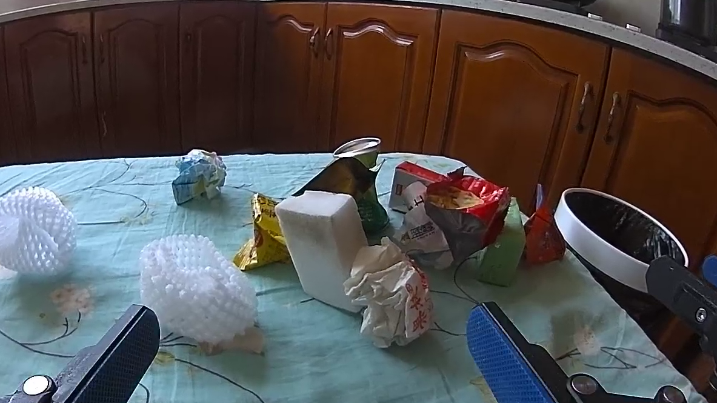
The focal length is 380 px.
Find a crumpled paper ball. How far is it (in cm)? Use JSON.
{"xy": [392, 297], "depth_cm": 20.7}
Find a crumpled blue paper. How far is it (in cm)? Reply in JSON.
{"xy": [200, 175], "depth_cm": 36.8}
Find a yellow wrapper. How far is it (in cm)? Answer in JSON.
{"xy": [264, 239], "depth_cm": 29.1}
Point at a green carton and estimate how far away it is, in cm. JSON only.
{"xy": [503, 246], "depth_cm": 27.5}
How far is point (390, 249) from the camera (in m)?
0.224
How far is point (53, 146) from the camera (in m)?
1.178
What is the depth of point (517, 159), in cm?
80.5
